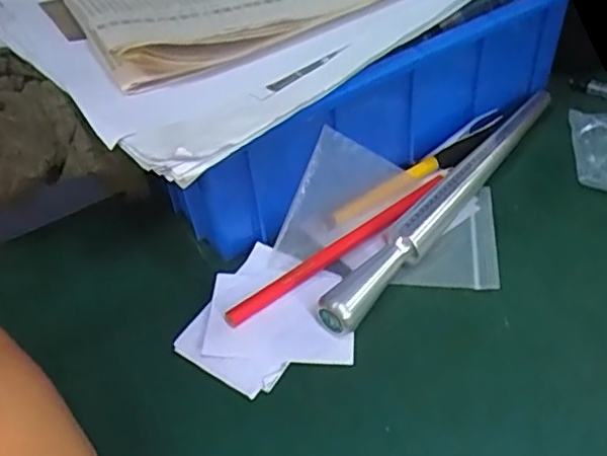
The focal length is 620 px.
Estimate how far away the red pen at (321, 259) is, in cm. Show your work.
Edge pixels: (227, 321), (442, 178)
Real size across the view ≈ 14.1 cm
Apparent size = √((442 − 227)² + (321 − 178)²) = 258 px
Distance from the camera = focal length × real size ÷ apparent size = 620 × 14.1 ÷ 258 = 33.9 cm
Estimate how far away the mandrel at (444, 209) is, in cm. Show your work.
Edge pixels: (550, 95), (325, 326)
Real size across the view ≈ 18.6 cm
Apparent size = √((550 − 325)² + (326 − 95)²) = 322 px
Distance from the camera = focal length × real size ÷ apparent size = 620 × 18.6 ÷ 322 = 35.8 cm
